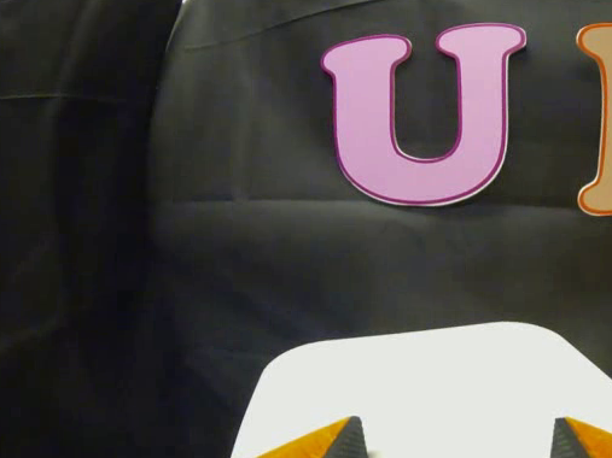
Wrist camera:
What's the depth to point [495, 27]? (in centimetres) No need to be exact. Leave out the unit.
41
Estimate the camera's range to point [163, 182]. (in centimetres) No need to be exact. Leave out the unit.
80
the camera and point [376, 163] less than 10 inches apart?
No
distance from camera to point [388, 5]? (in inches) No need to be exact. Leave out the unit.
19
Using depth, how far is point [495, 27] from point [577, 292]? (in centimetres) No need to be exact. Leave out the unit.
45
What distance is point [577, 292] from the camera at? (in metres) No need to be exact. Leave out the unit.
0.43
